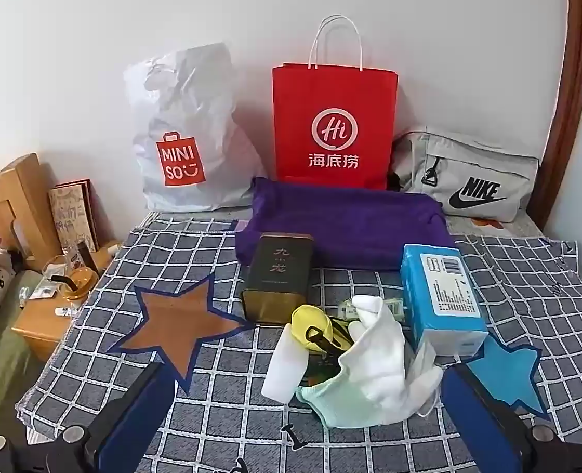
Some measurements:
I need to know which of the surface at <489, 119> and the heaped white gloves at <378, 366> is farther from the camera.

The surface at <489, 119>.

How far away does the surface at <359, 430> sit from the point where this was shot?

285 mm.

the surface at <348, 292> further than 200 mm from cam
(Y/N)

Y.

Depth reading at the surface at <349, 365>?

291 mm.

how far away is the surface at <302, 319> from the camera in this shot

325 mm.

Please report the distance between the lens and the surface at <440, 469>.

232 mm.

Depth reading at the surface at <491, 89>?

607 mm.

